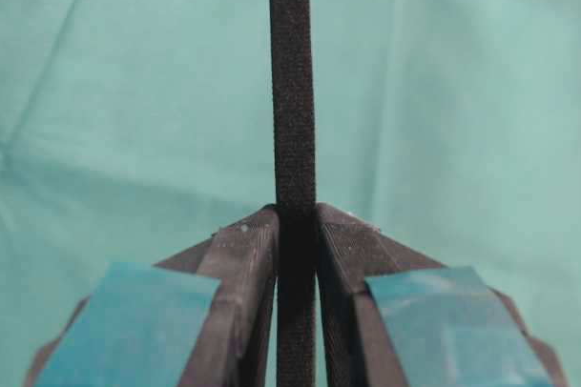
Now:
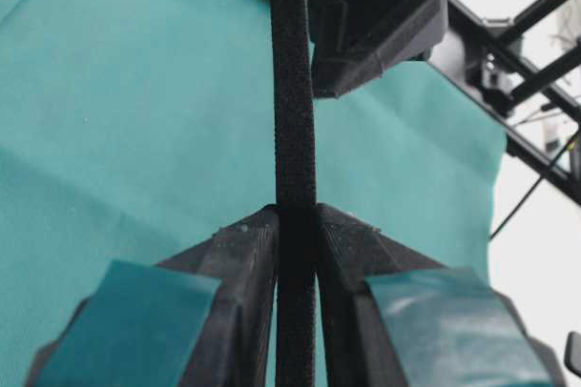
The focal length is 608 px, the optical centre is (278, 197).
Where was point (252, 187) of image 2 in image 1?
[333, 129]
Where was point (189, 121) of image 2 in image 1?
[251, 83]
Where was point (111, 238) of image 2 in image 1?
[204, 228]
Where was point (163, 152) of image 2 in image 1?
[233, 125]
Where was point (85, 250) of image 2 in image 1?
[183, 247]
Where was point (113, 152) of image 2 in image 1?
[184, 143]
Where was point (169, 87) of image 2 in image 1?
[222, 54]
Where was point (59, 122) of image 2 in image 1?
[126, 130]
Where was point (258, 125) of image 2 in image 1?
[324, 60]
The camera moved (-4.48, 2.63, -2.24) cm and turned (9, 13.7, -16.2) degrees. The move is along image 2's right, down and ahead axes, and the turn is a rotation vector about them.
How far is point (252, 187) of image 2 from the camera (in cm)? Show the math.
Match in image 1: (333, 129)
Lens distortion: small
Corrected for the turn = (333, 129) rotated by (-9, -13.7, 16.2) degrees = (192, 221)
Shift in x = 192 - 252 = -60 px
Pixels from centre = 192 - 278 = -86 px
Depth = (focal length · move right - pixels from centre · move ahead) / shift = (608 · (-4.48) - (-86) · (-2.24)) / (-60) = (-2723.84 - 192.64) / (-60) = -2916.48 / (-60) = 48.6 cm
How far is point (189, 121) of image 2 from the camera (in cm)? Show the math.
Match in image 1: (251, 83)
Lens distortion: small
Corrected for the turn = (251, 83) rotated by (-9, -13.7, 16.2) degrees = (125, 153)
Shift in x = 125 - 189 = -64 px
Pixels from centre = 125 - 278 = -153 px
Depth = (focal length · move right - pixels from centre · move ahead) / shift = (608 · (-4.48) - (-153) · (-2.24)) / (-64) = (-2723.84 - 342.72) / (-64) = -3066.56 / (-64) = 47.9 cm
